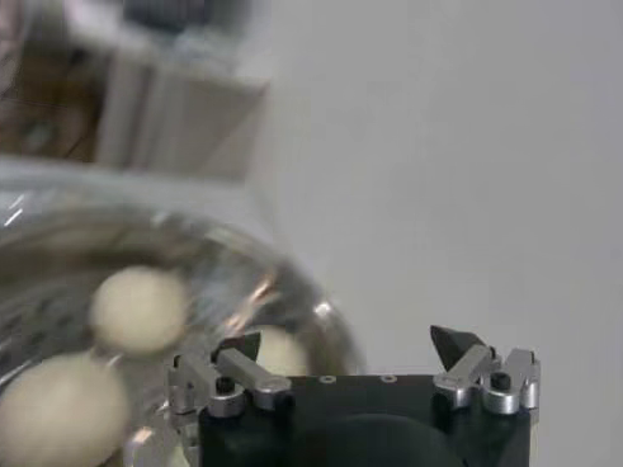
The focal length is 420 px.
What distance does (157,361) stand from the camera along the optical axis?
354 mm

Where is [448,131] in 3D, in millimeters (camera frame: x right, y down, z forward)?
(174, -129, 525)

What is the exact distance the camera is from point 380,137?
2.041 feet

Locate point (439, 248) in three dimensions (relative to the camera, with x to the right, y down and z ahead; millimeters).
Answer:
(164, 19, 527)

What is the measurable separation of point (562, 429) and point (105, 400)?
16.03 inches

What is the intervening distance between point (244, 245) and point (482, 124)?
312mm

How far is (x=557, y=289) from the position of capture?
408 mm

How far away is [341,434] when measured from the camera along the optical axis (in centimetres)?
12.9

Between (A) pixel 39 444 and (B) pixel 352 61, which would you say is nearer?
(A) pixel 39 444

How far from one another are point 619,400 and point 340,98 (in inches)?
21.96

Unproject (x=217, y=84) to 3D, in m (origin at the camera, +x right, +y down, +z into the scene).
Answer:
(-0.243, -0.387, 1.102)

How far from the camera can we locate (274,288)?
41.3 cm

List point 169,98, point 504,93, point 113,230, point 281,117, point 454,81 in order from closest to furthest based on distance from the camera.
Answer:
1. point 113,230
2. point 504,93
3. point 454,81
4. point 281,117
5. point 169,98

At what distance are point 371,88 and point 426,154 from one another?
0.16 meters

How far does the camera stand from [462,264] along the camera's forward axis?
49.8 centimetres

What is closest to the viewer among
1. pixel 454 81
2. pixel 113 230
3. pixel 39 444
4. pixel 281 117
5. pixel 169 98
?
pixel 39 444

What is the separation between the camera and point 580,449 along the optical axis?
37.9 centimetres

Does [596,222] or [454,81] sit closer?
[596,222]

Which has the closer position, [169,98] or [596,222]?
[596,222]

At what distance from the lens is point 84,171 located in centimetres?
76.9

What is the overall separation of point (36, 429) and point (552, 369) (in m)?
0.44

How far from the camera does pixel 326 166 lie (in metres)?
0.72

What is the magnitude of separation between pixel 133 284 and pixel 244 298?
0.10 m
